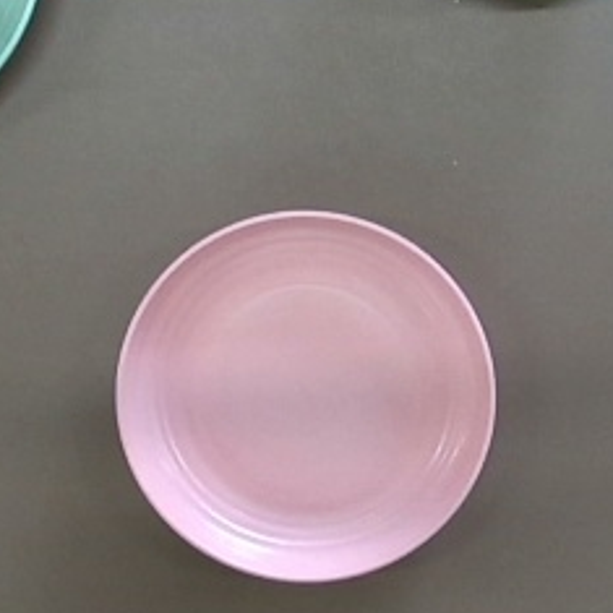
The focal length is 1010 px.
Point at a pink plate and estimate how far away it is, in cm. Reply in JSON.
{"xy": [306, 376], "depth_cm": 55.0}
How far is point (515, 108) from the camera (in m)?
0.527
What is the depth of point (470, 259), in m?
0.541
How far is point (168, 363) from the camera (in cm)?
54.2
